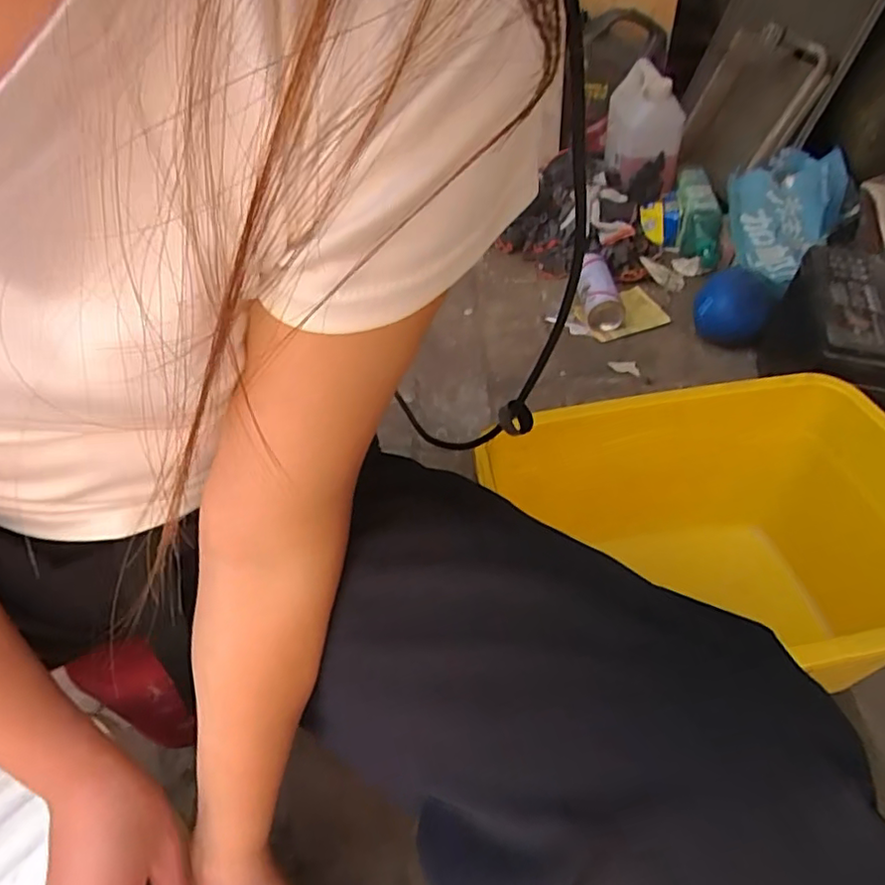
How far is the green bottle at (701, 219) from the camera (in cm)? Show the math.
Edge pixels: (701, 168), (702, 269)
Real size ≈ 20.0 cm
Apparent size = sqrt((702 - 701)^2 + (269 - 168)^2) = 101 px
Focal length ≈ 620 px
Distance from the camera = focal length * real size / apparent size = 620 * 20.0 / 101 = 122.8 cm
